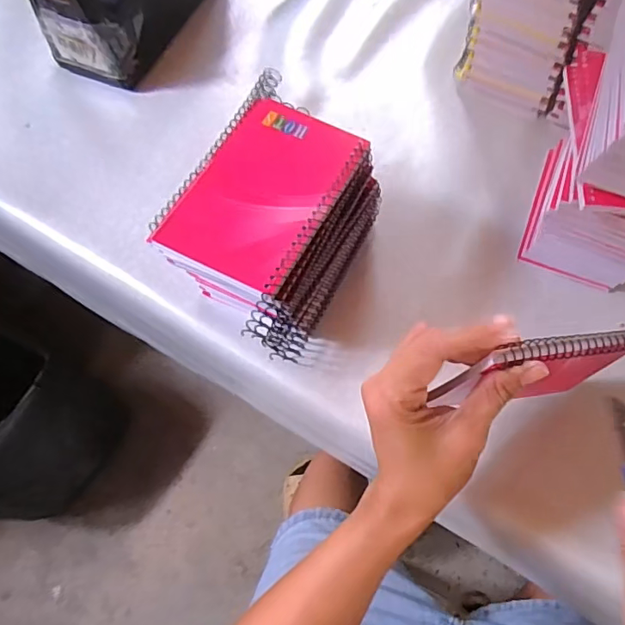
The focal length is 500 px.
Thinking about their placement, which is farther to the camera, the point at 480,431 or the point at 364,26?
the point at 364,26

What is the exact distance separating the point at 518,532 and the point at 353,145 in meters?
0.288

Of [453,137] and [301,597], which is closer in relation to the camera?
[301,597]

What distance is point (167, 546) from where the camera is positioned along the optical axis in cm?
105.5

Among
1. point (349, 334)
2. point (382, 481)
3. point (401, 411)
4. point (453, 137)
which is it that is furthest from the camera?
point (453, 137)

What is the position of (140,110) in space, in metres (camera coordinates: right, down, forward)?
(-0.151, -0.184, 0.502)

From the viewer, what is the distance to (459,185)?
0.441 meters

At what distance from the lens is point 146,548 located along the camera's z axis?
105.4cm

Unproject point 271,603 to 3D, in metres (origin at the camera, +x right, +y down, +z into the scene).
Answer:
(-0.022, 0.170, 0.289)

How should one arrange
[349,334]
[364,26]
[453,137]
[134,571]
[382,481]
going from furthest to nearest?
[134,571]
[364,26]
[453,137]
[349,334]
[382,481]

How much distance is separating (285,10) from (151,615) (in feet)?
3.492

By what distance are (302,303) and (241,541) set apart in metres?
0.881

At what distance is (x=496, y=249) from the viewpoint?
0.408 meters

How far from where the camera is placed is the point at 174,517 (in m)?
1.079

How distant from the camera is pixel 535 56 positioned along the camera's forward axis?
42.9 cm

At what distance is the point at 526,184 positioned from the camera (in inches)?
17.09

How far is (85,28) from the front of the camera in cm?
46.2

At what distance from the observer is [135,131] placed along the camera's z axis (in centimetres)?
48.8

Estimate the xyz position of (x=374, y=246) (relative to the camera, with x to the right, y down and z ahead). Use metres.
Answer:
(0.056, -0.055, 0.421)

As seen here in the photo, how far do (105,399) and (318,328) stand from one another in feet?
2.652

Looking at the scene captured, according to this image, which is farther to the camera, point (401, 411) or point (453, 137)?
point (453, 137)

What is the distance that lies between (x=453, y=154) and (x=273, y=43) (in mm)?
217

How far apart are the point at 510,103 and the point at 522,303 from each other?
21.9 cm
